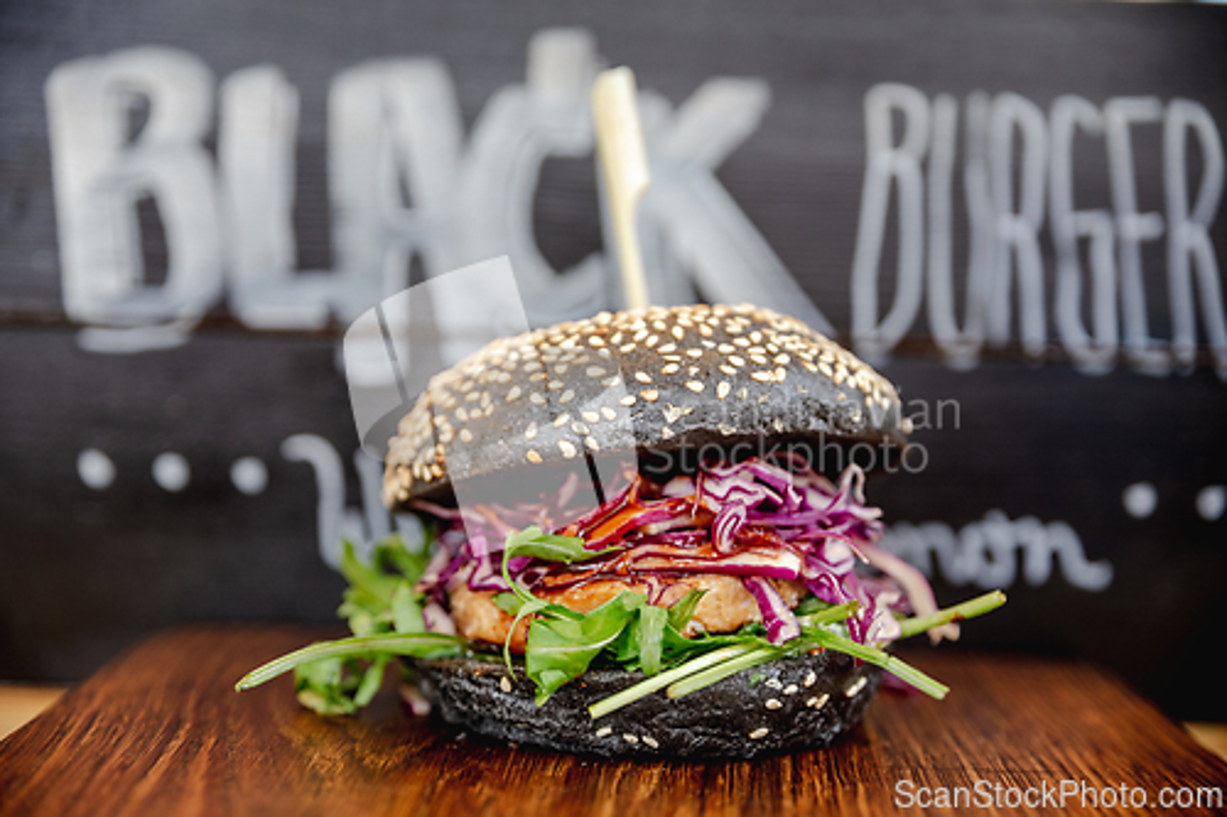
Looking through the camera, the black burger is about 21.6 cm away.
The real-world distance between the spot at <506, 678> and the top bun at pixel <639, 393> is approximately 7.1 cm.
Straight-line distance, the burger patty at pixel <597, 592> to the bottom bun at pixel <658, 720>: 3.0 cm.
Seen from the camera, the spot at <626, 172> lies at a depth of 26.0 cm.
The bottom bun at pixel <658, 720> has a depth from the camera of 20.5 cm.
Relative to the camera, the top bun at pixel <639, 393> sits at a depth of 20.3 cm.
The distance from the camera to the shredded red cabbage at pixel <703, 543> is 21.7 cm.
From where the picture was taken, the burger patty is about 21.1 cm away.
